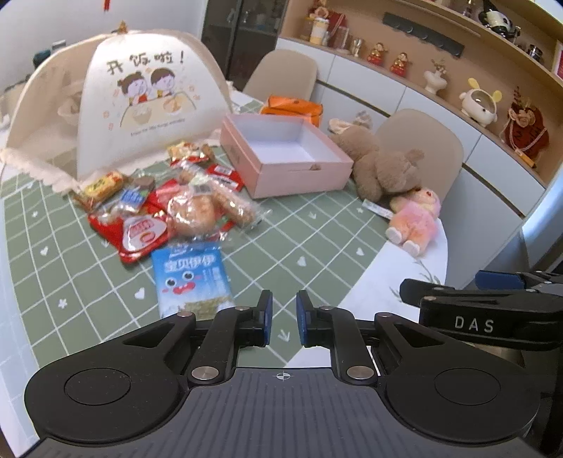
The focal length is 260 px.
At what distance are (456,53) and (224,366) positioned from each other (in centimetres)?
163.7

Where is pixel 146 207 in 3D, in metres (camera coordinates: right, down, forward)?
(-0.201, -0.037, 0.355)

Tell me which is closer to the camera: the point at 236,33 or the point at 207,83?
the point at 207,83

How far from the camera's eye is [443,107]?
0.937 meters

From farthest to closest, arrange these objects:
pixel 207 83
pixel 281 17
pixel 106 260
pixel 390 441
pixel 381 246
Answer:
pixel 281 17 → pixel 207 83 → pixel 381 246 → pixel 106 260 → pixel 390 441

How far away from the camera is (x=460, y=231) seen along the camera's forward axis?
112.8 cm

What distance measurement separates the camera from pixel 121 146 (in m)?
0.400

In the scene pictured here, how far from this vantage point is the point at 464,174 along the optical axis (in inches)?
39.59

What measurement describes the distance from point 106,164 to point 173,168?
131mm

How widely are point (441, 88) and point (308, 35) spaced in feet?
2.757

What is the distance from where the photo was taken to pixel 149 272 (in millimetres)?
297

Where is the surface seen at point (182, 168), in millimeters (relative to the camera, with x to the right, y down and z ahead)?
(-167, -107, 410)

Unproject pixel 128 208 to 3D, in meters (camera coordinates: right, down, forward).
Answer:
(-0.226, -0.037, 0.341)

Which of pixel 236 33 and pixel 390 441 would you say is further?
pixel 236 33

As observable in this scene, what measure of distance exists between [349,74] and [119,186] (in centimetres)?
126.0

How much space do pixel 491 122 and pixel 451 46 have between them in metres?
0.473

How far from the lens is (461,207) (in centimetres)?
107.8

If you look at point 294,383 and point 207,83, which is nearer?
point 294,383

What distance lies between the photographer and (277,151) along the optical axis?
0.564m

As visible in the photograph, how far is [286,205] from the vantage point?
445 millimetres

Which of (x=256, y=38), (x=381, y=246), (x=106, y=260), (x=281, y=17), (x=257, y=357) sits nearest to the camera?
(x=257, y=357)

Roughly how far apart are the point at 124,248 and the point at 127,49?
412 mm

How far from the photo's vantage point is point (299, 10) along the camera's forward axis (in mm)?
1198
